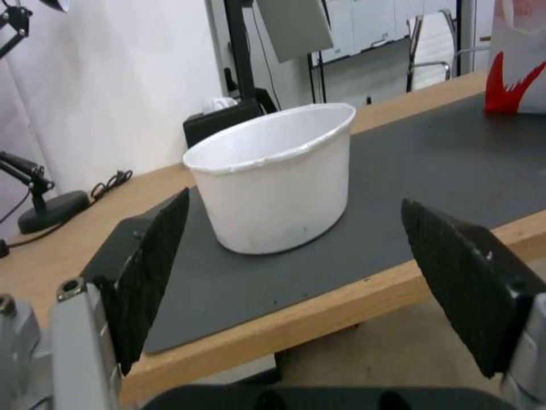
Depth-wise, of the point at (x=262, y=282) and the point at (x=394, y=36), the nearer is the point at (x=262, y=282).
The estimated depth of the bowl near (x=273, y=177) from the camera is 281 millimeters.
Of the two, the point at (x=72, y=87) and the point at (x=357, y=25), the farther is the point at (x=357, y=25).
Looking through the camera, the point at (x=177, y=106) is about 820 millimeters away.
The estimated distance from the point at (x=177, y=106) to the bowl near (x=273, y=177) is 639 millimeters.
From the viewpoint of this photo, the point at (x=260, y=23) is 2757 millimeters away.
